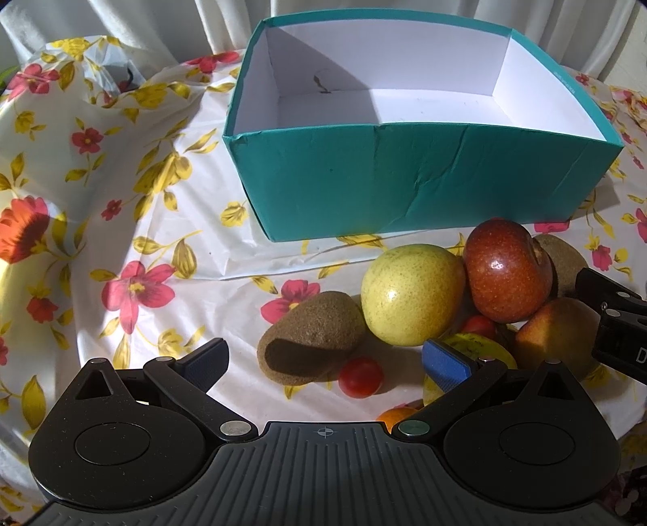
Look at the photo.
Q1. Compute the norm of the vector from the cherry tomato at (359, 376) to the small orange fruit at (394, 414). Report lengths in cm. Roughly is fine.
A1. About 3cm.

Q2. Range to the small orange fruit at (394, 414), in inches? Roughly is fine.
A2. About 6in.

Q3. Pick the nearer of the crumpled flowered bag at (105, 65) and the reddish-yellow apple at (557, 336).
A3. The reddish-yellow apple.

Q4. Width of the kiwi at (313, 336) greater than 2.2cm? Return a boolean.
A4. True

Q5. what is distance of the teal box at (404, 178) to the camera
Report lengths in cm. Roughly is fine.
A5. About 17cm.

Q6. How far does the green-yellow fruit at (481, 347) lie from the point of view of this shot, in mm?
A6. About 138mm.

